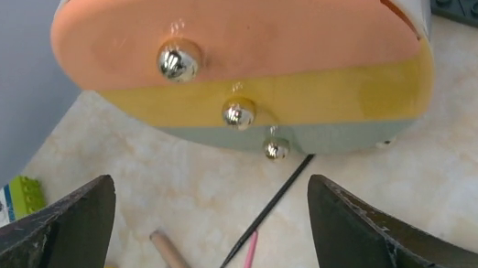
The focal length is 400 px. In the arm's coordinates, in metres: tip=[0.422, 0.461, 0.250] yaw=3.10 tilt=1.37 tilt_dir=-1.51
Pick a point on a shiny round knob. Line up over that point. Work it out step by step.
Shiny round knob: at (179, 52)
Spot straight below the gripper: (333, 265)
Offset right in the image ~ -0.021 m
Offset up in the image ~ 0.072 m
Image right, in the arm's axes = (cos(yaw), sin(yaw)) = (cos(3.10), sin(3.10)) = (-0.999, 0.042)
Image up, in the arm's axes = (-sin(yaw), cos(yaw)) = (-0.042, -0.999)
Move = offset right * image right + offset up * image up = -0.021 * (-0.999, 0.042) + 0.072 * (-0.042, -0.999) = (0.018, -0.073) m
Goal = tip + move = (0.422, 0.461) + (0.018, -0.073) = (0.440, 0.388) m
Distance to move = sqrt(0.018**2 + (-0.073)**2) = 0.075 m
Lined up before the move (within 0.02 m)? 0.075 >= 0.02, so no
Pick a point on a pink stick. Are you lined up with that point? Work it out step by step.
Pink stick: at (255, 235)
Spot straight below the gripper: (333, 265)
Offset right in the image ~ -0.067 m
Offset up in the image ~ 0.031 m
Image right, in the arm's axes = (cos(yaw), sin(yaw)) = (cos(3.10), sin(3.10)) = (-0.999, 0.042)
Image up, in the arm's axes = (-sin(yaw), cos(yaw)) = (-0.042, -0.999)
Move = offset right * image right + offset up * image up = -0.067 * (-0.999, 0.042) + 0.031 * (-0.042, -0.999) = (0.066, -0.034) m
Goal = tip + move = (0.422, 0.461) + (0.066, -0.034) = (0.488, 0.427) m
Distance to move = sqrt(0.066**2 + (-0.034)**2) = 0.074 m
Lined up (within 0.02 m)? 0.074 >= 0.02, so no
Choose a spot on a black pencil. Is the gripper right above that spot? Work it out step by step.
Black pencil: at (303, 165)
Spot straight below the gripper: (333, 265)
Offset right in the image ~ -0.015 m
Offset up in the image ~ 0.089 m
Image right, in the arm's axes = (cos(yaw), sin(yaw)) = (cos(3.10), sin(3.10)) = (-0.999, 0.042)
Image up, in the arm's axes = (-sin(yaw), cos(yaw)) = (-0.042, -0.999)
Move = offset right * image right + offset up * image up = -0.015 * (-0.999, 0.042) + 0.089 * (-0.042, -0.999) = (0.011, -0.090) m
Goal = tip + move = (0.422, 0.461) + (0.011, -0.090) = (0.433, 0.371) m
Distance to move = sqrt(0.011**2 + (-0.090)**2) = 0.091 m
Lined up (within 0.02 m)? 0.091 >= 0.02, so no
